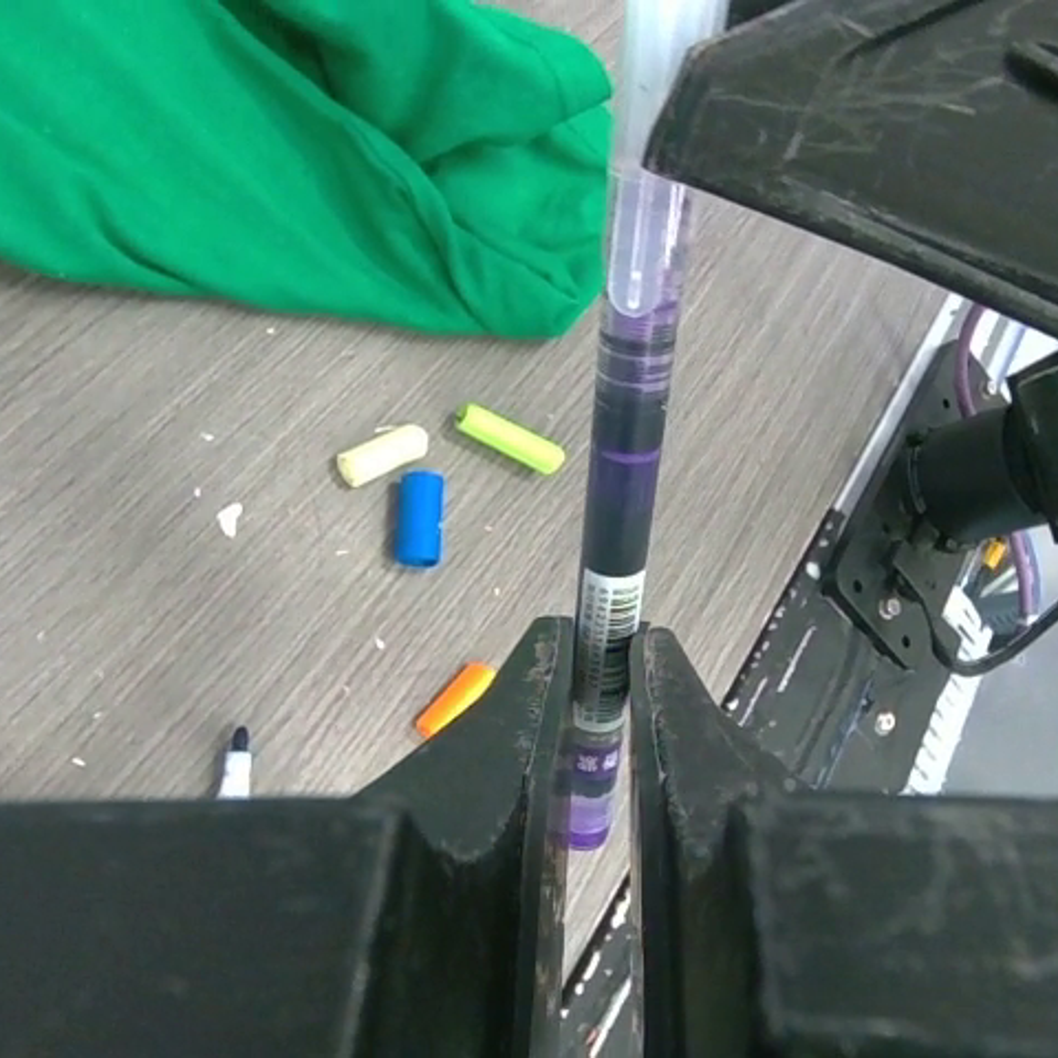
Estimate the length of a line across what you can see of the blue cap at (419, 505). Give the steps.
Actual size: about 3.4 cm
Edges: (416, 567), (421, 470)
Size in pixels = sqrt((421 - 416)^2 + (567 - 470)^2) = 97 px
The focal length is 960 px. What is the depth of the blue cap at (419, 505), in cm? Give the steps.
Depth = focal length * actual size / size in pixels = 960 * 3.4 / 97 = 33.6 cm
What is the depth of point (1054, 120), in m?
0.10
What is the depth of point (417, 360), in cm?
35.2
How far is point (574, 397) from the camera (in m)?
0.39
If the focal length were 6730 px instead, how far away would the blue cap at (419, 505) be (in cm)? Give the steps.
Depth = focal length * actual size / size in pixels = 6730 * 3.4 / 97 = 235.9 cm
